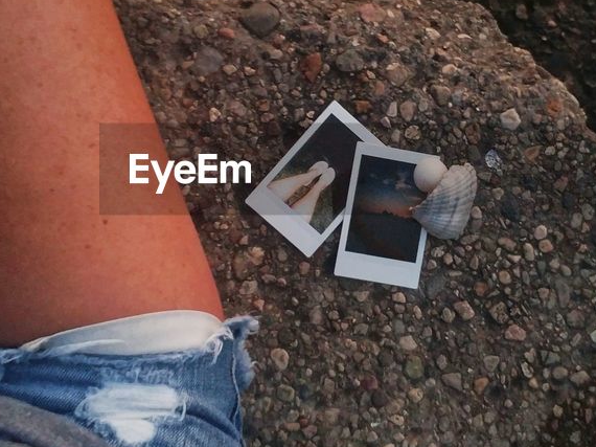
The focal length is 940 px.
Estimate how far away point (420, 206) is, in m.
0.589
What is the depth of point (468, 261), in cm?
59.8
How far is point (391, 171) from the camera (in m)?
0.607
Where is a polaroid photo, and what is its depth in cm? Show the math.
Pixel: (313, 179)
Endpoints: (283, 235), (347, 112)
Size in pixels = sqrt((347 - 283)^2 + (235 - 112)^2) = 139 px
Real size: about 8.8 cm
Distance from the camera = focal length * real size / size in pixels = 940 * 8.8 / 139 = 59.5 cm
